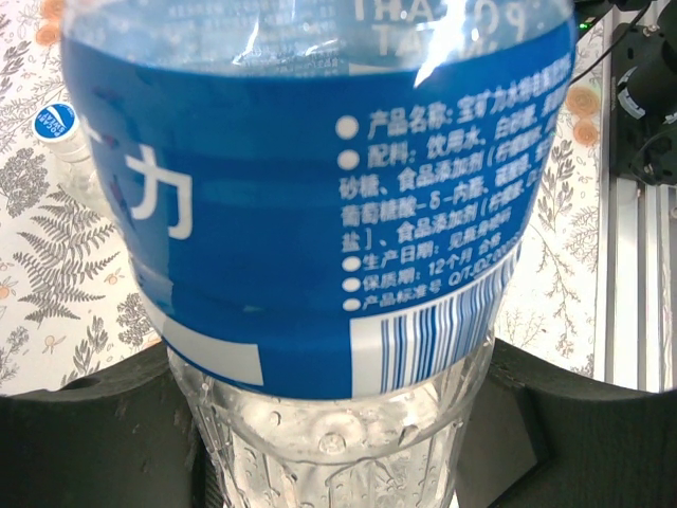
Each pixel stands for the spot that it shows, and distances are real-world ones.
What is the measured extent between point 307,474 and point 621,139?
0.493m

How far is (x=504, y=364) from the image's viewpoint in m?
0.088

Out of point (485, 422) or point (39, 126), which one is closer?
point (485, 422)

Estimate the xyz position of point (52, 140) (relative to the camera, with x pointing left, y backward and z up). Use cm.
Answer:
(17.0, -24.7, 6.9)

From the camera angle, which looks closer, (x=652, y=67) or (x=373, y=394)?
(x=373, y=394)

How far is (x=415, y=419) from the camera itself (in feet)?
0.252

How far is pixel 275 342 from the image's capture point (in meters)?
0.062

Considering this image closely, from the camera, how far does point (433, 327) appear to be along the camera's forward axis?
0.066 metres

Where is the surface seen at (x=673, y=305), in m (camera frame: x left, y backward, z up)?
(-0.322, -0.389, -0.048)

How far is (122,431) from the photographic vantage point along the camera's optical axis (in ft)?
0.207

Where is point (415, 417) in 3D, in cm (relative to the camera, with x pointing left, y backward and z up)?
(-1.5, -7.6, -3.0)

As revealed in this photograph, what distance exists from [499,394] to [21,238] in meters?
0.462

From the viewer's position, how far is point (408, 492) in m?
0.088

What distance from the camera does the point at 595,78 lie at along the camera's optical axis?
1.517ft

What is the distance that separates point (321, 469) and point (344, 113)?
0.063 metres

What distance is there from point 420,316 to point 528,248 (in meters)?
0.382

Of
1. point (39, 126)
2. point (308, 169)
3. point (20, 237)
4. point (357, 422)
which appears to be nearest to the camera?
point (308, 169)

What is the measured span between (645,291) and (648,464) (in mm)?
435

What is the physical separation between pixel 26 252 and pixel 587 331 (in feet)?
1.749

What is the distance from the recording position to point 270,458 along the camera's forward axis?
7.9 centimetres

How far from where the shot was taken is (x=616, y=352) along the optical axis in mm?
375

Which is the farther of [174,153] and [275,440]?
[275,440]

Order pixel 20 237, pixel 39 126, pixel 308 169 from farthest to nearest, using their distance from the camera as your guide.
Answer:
1. pixel 20 237
2. pixel 39 126
3. pixel 308 169
